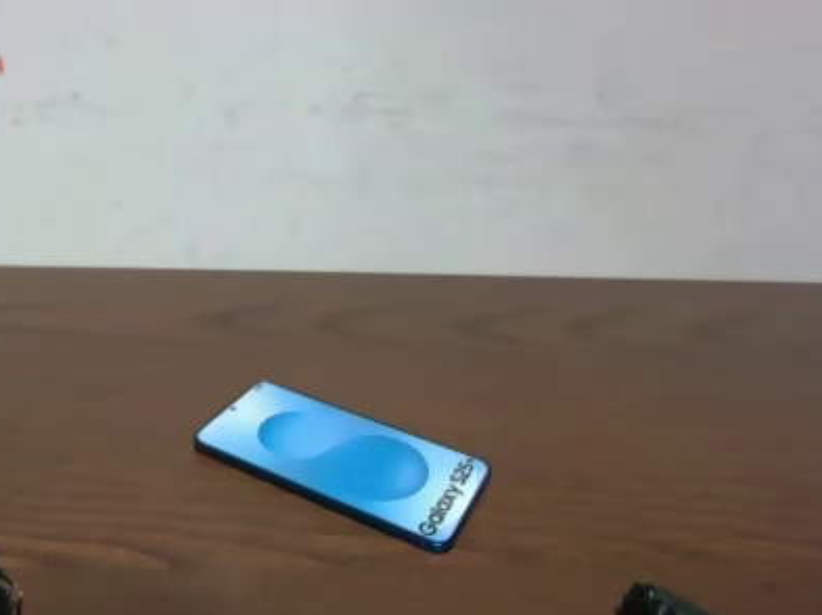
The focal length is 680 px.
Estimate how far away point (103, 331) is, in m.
0.506
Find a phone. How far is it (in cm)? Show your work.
Pixel: (394, 480)
Opposite edges: (225, 409), (469, 511)
Size in pixels = √((469 − 225)² + (511 − 409)²) = 264 px
Actual size ≈ 15.6 cm
Depth = focal length × actual size ÷ size in pixels = 680 × 15.6 ÷ 264 = 40.2 cm
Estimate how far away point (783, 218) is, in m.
0.630
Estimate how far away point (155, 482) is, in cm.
36.8
